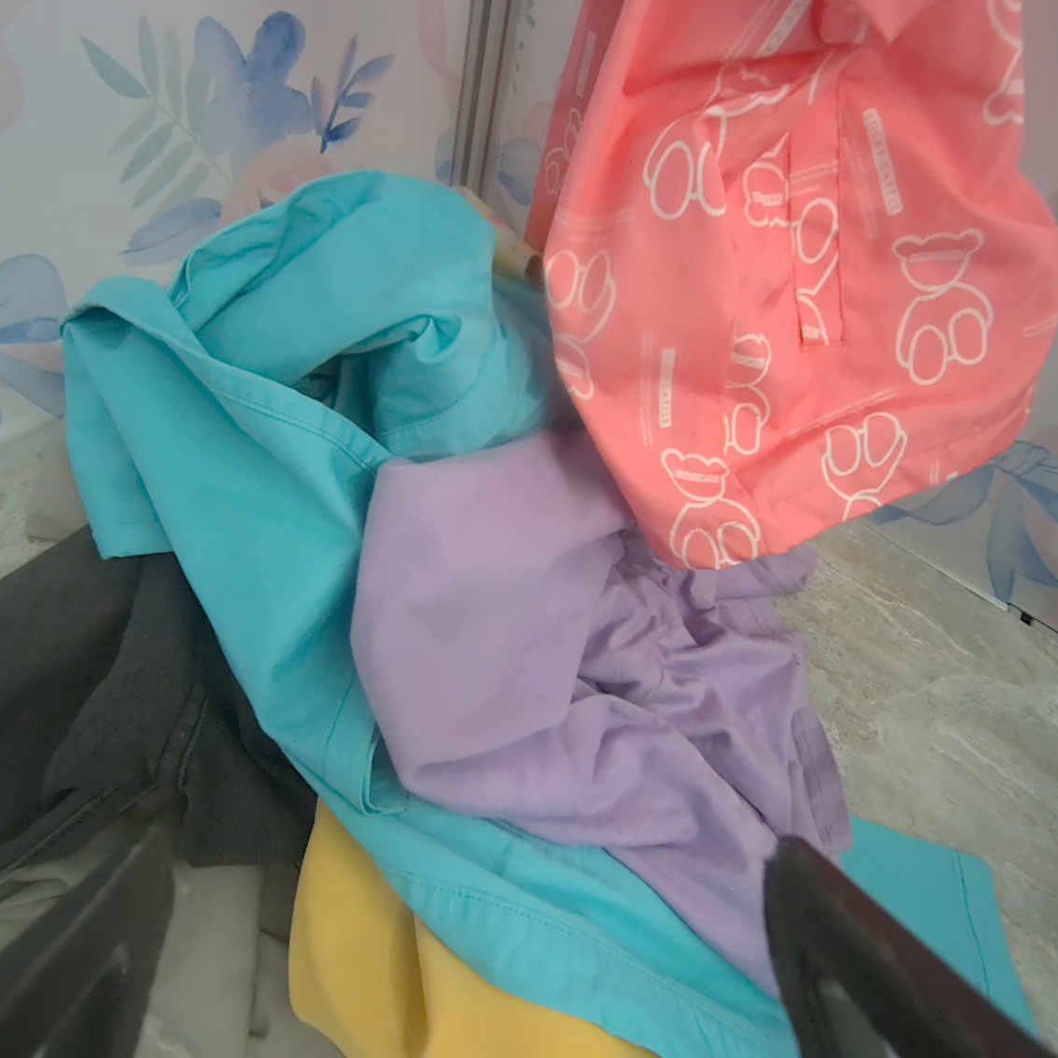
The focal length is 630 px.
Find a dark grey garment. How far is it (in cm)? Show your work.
Location: (37, 736)
Edges: (60, 543), (89, 837)
Apparent size = √((89 - 60)² + (837 - 543)²) = 295 px
Real size ≈ 12.8 cm
Distance from the camera = focal length × real size / apparent size = 630 × 12.8 / 295 = 27.3 cm
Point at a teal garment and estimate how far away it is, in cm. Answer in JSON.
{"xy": [332, 349], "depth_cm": 27.1}
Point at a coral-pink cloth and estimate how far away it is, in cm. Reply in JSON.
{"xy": [800, 231], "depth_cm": 27.3}
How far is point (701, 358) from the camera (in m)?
0.256
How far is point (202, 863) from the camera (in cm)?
26.3
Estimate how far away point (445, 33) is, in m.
0.595
